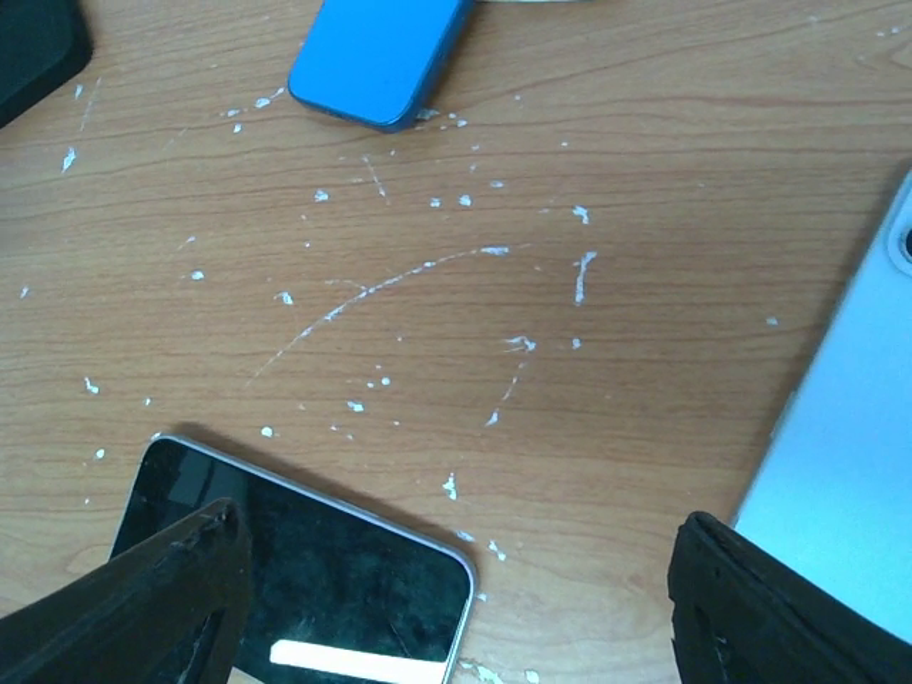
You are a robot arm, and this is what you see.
**Question:** How far should I advance the hand so its fingertips are level with the light blue phone at 828,502? (in centimetres) Leave out the unit.
**Answer:** 5.6

**Question:** Does reaching the light blue phone at 828,502 mean moving the hand left or right?
**Answer:** right

